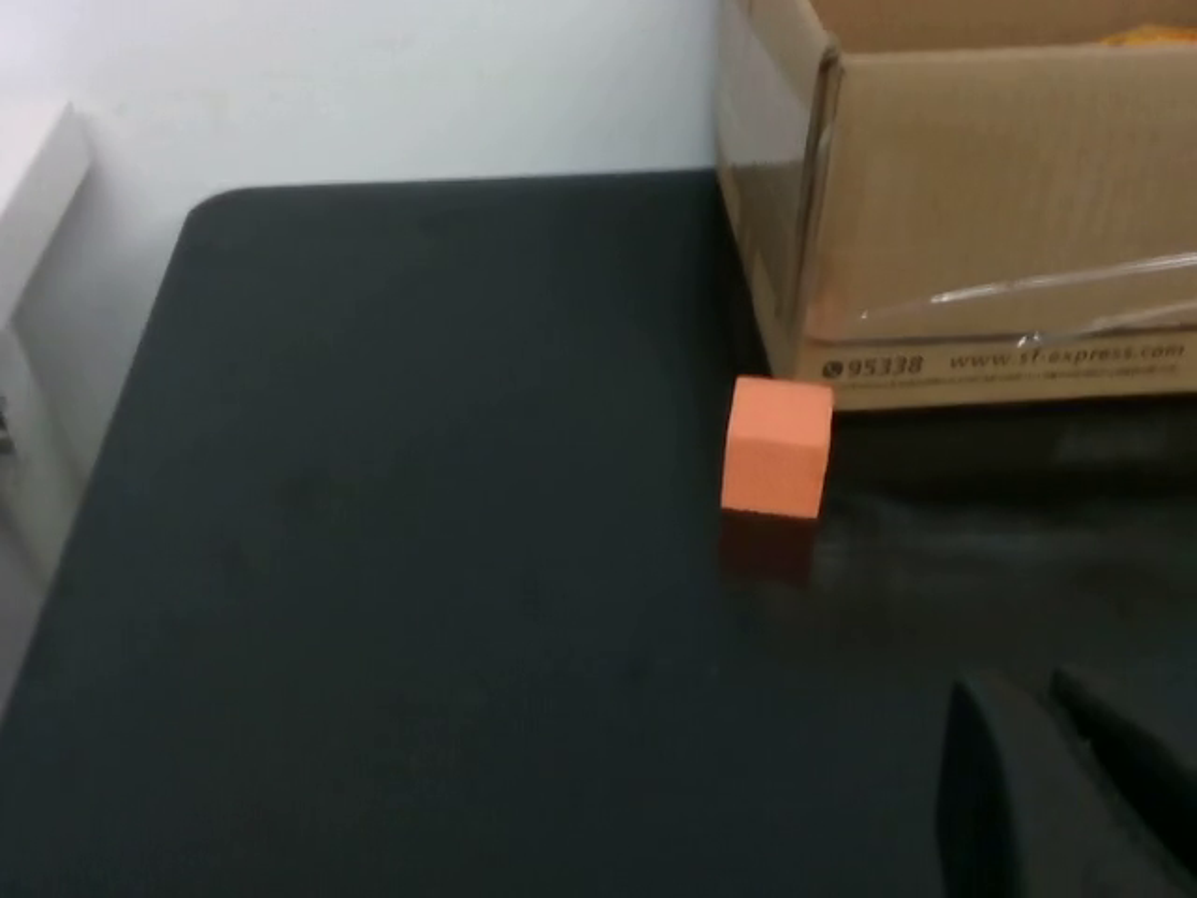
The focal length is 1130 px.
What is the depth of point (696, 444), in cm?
46.2
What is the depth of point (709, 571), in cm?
41.0
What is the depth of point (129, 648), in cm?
38.9
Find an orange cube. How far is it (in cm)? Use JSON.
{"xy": [778, 429], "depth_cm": 41.4}
